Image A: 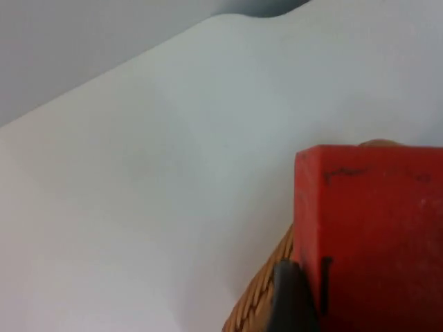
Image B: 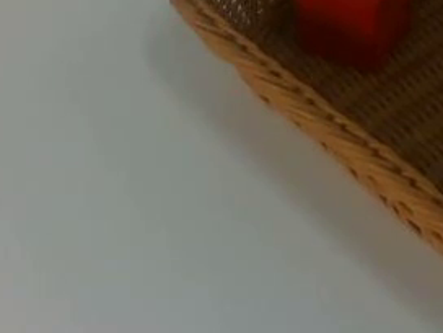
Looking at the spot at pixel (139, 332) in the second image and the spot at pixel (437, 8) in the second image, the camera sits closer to the spot at pixel (139, 332) in the second image.
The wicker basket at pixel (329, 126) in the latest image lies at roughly 18.0 inches from the camera.
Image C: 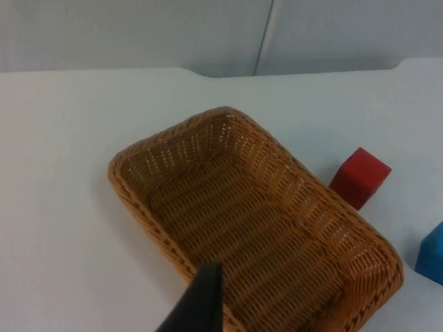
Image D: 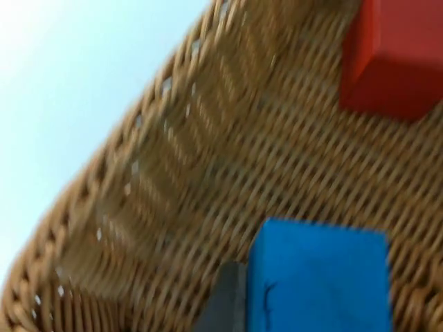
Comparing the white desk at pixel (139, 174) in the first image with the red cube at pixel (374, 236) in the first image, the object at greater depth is the white desk.
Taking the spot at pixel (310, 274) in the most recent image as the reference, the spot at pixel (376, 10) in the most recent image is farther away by 2.0 inches.
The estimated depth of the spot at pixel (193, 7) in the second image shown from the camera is 20.6 inches.
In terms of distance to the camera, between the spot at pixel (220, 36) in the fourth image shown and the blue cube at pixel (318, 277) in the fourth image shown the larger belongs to the spot at pixel (220, 36) in the fourth image shown.
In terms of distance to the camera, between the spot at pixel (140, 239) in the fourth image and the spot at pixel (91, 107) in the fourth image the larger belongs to the spot at pixel (91, 107) in the fourth image.
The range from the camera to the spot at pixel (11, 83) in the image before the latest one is 23.5 inches.
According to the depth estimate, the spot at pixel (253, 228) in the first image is 13.2 inches from the camera.
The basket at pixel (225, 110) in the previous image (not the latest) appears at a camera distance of 21.2 inches.
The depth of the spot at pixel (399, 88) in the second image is 21.4 inches.
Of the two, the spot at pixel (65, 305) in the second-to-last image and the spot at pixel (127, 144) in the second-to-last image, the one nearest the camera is the spot at pixel (65, 305) in the second-to-last image.
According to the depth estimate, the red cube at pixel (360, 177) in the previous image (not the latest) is 20.7 inches from the camera.
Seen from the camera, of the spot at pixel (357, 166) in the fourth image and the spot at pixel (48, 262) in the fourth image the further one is the spot at pixel (357, 166) in the fourth image.
